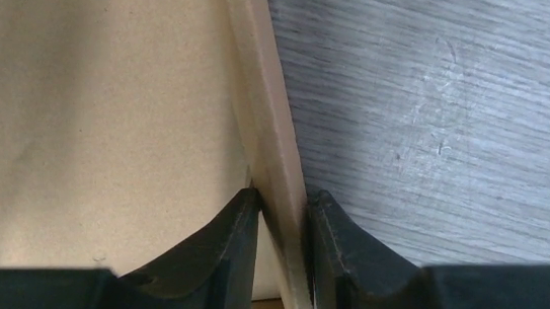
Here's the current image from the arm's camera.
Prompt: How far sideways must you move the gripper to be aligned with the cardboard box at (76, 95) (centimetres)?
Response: 6.7 cm left

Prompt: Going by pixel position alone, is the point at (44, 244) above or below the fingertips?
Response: below

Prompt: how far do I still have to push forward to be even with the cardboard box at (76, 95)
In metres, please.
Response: 0.023 m

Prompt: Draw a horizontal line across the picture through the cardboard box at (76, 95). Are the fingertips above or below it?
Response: below

